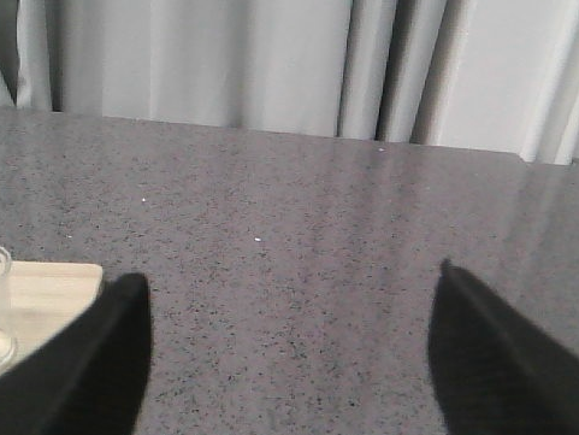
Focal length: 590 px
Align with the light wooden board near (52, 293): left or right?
left
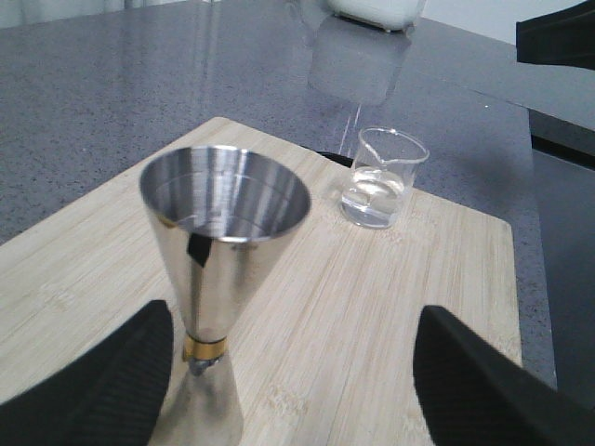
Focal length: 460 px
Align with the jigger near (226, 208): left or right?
left
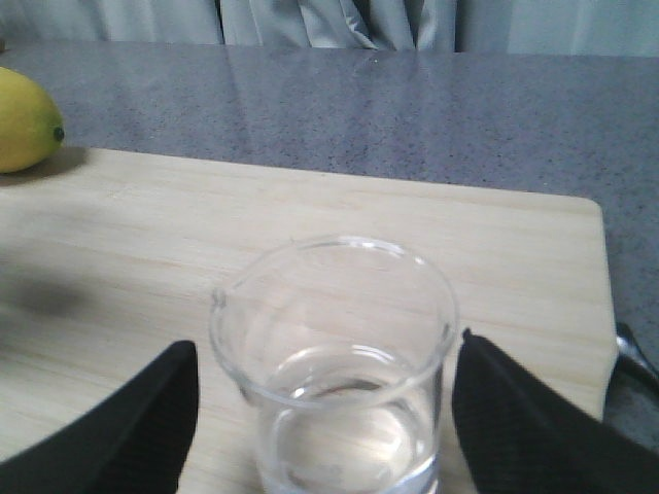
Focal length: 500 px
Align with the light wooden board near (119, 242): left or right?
left
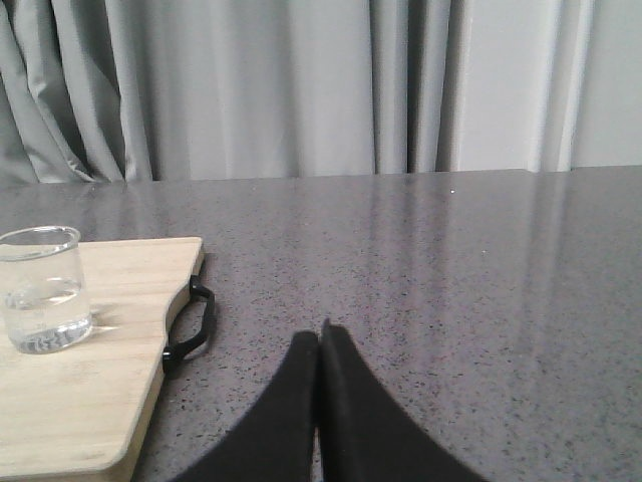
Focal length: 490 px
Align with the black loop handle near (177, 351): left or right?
left
